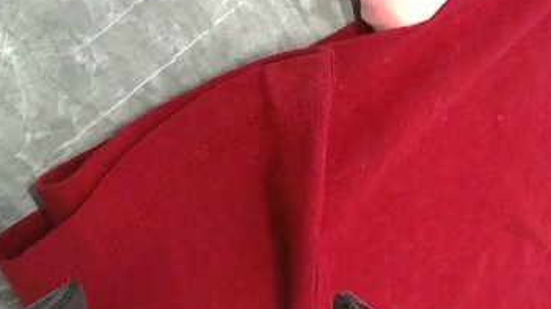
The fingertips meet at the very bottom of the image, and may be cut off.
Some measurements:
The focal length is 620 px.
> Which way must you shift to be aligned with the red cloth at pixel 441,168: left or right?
I'm going with right.
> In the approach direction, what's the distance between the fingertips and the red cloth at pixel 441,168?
14.0 centimeters ahead.
